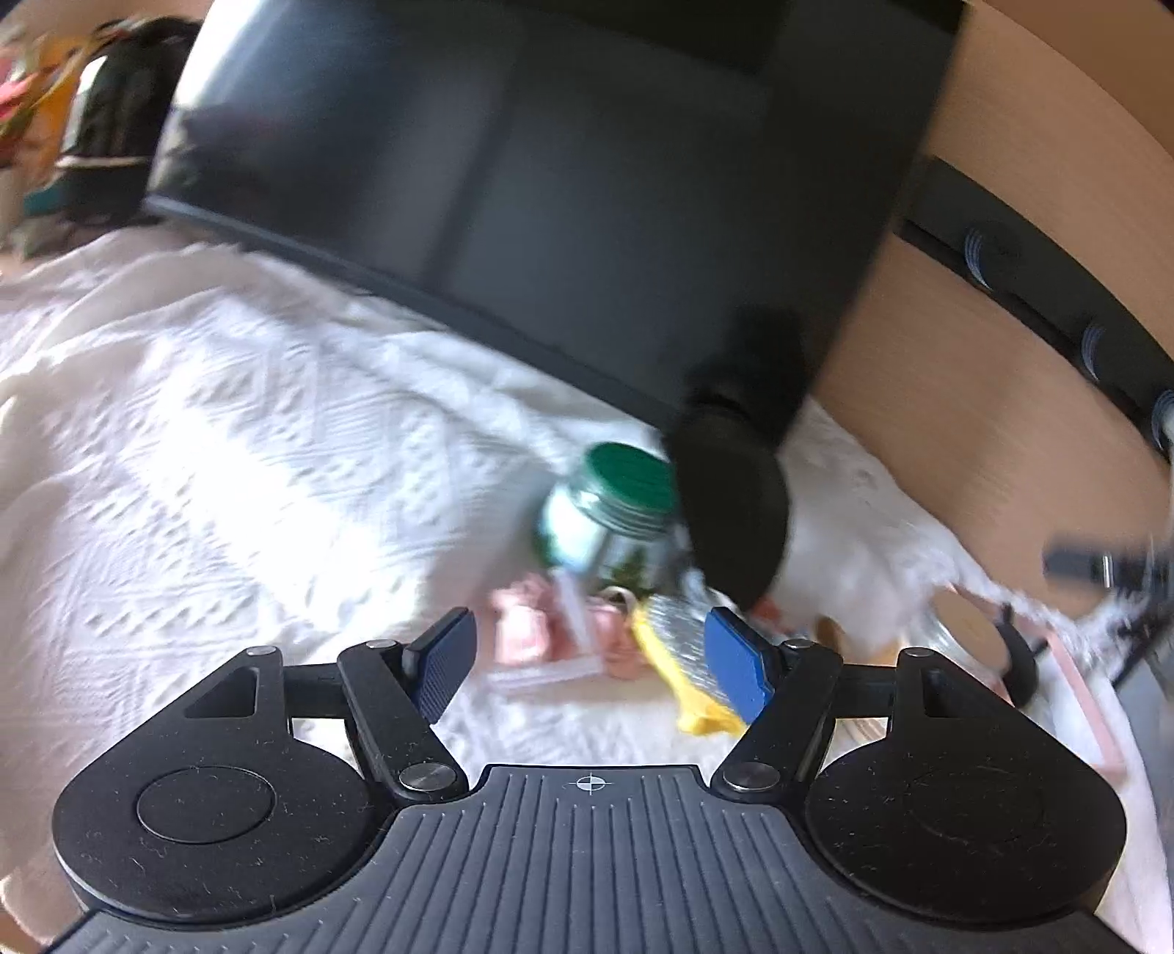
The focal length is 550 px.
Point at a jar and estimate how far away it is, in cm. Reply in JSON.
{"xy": [605, 521], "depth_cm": 29.3}
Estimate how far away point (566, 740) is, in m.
0.238
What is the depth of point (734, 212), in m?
0.308
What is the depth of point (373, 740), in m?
0.066
